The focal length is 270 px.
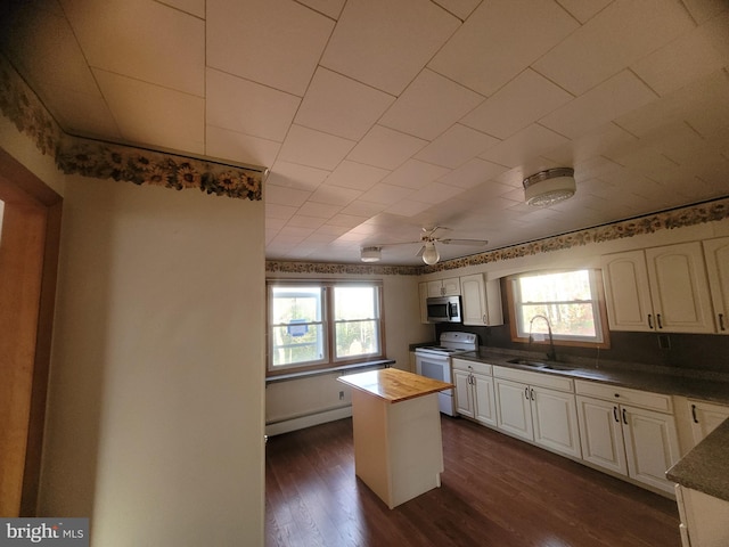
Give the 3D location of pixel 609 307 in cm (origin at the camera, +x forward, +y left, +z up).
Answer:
(274, -248, -34)

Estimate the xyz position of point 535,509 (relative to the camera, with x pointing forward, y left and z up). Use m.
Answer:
(2.09, -1.32, -1.82)

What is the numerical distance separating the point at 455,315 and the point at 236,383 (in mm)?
3716

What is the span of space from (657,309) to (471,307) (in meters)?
2.01

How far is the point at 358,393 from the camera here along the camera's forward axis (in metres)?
2.69

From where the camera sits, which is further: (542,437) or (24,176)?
(542,437)

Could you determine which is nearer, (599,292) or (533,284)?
(599,292)

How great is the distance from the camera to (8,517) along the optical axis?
0.85 meters

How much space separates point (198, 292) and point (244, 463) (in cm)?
79

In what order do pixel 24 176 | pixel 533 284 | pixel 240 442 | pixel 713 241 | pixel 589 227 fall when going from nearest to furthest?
pixel 24 176, pixel 240 442, pixel 713 241, pixel 589 227, pixel 533 284

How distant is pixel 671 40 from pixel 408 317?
14.9 feet

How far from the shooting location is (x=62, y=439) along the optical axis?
97cm

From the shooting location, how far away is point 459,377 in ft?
12.7

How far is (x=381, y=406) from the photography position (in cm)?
233

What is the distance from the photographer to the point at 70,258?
3.39ft

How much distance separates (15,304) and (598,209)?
3510 millimetres

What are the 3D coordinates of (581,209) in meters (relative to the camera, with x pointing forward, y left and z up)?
(2.28, -1.82, 0.54)

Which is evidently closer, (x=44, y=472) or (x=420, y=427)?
(x=44, y=472)

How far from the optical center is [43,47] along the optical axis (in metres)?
0.71

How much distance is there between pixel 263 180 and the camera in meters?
1.42

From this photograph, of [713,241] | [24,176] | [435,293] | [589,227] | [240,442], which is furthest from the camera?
[435,293]

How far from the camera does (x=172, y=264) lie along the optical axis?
118cm

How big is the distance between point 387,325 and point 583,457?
9.55 ft
